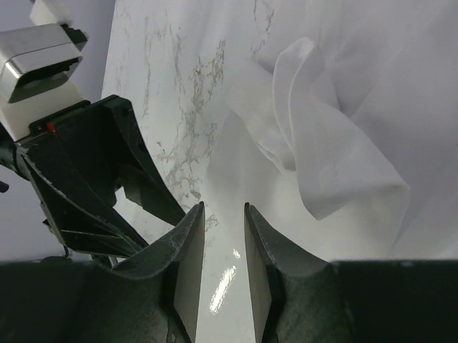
Lateral offset direction of the cloth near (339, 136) relative to the TCP: left or right? Return JSON. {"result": "right"}
How far ahead, along the approach direction, is the cloth from the gripper fingers in metres? A rough figure will do. Return JSON. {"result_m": 0.02}
